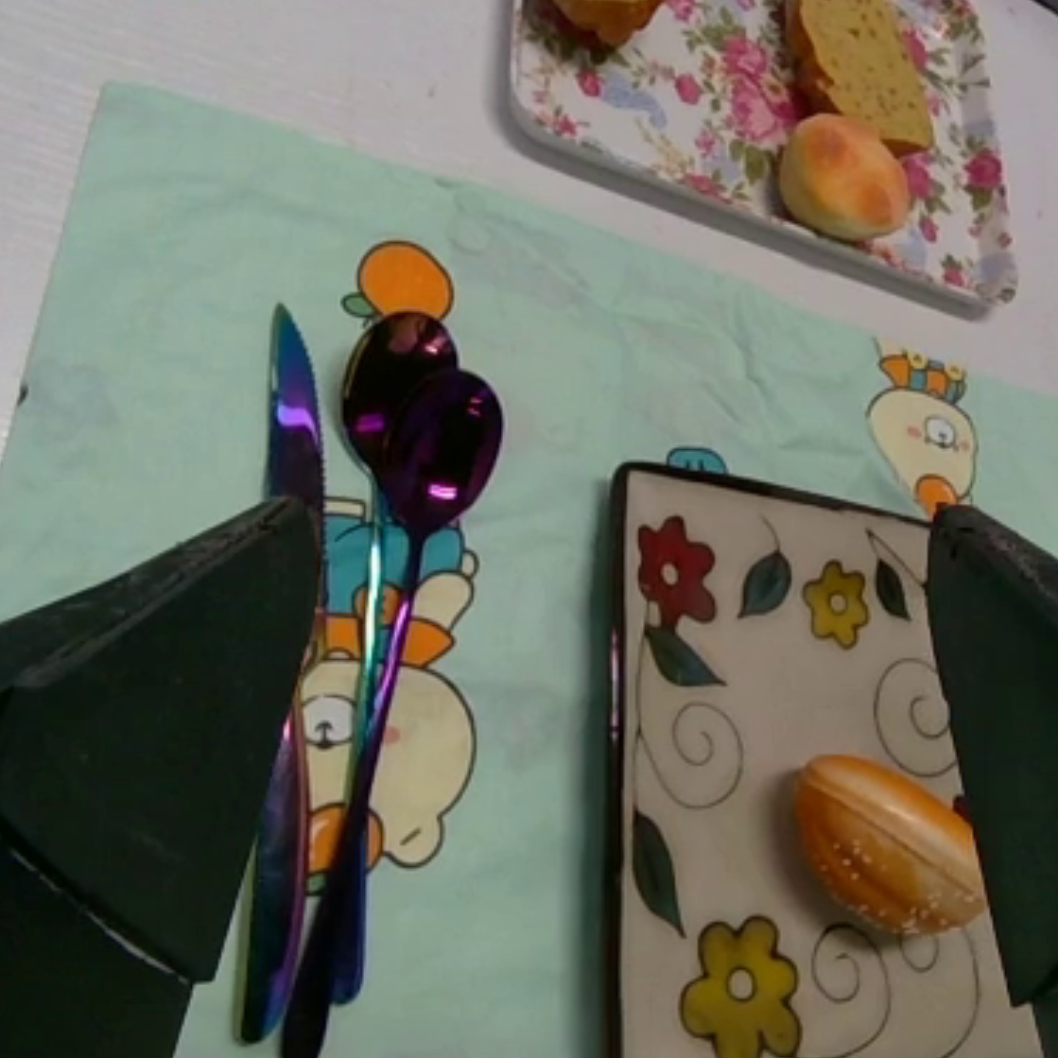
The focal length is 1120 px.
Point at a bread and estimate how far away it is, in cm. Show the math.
Pixel: (892, 843)
Edges: (846, 904), (927, 791)
Span in the image = √((927 − 846)² + (904 − 791)²) = 139 px
Actual span ≈ 4.8 cm
Distance = focal length × actual span / span in the image = 1120 × 4.8 / 139 = 38.7 cm
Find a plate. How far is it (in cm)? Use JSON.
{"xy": [721, 679], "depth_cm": 40.9}
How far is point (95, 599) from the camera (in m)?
0.10
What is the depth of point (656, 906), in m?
0.36
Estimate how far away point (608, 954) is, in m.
0.34
